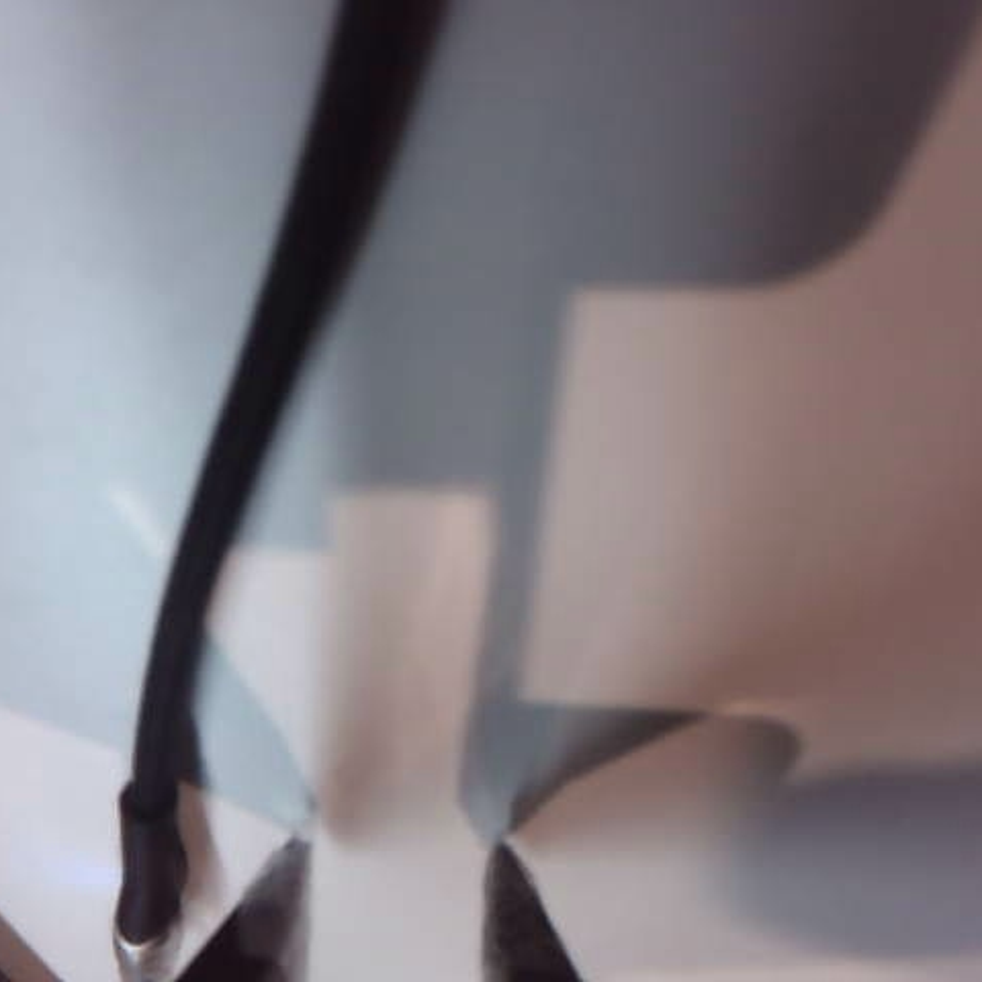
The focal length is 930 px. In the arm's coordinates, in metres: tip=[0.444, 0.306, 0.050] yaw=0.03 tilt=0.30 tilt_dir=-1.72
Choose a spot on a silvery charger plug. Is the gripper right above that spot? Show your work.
Silvery charger plug: at (148, 901)
Where the gripper would land: (401, 794)
Offset right in the image ≈ -0.032 m
Offset up in the image ≈ -0.020 m
Image right, in the arm's axes = (cos(yaw), sin(yaw)) = (cos(0.03), sin(0.03)) = (1.000, 0.030)
Image up, in the arm's axes = (-sin(yaw), cos(yaw)) = (-0.030, 1.000)
Move = offset right * image right + offset up * image up = -0.032 * (1.000, 0.030) + (-0.020) * (-0.030, 1.000) = (-0.031, -0.021) m
New position = tip + move = (0.444, 0.306) + (-0.031, -0.021) = (0.413, 0.285) m
Length of the move = sqrt((-0.031)^2 + (-0.021)^2) = 0.037 m
Lined up (within 0.02 m)? 0.037 >= 0.02, so no
